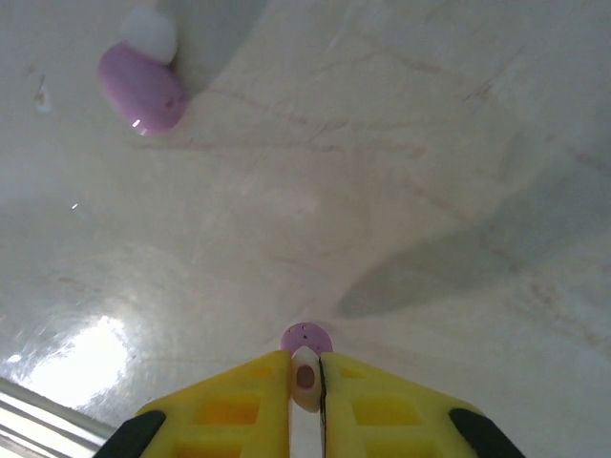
**Question:** Given point 60,121 and point 301,58, return the one closer to the camera.
**Answer:** point 301,58

**Question:** Distance from camera: which is greater, point 593,441 or point 537,66?
**Answer:** point 593,441

**Question:** Camera distance of point 232,364?
**Answer:** roughly 13.7 centimeters

**Question:** For this image, determine the depth of point 436,354.
**Answer:** roughly 10.5 centimeters

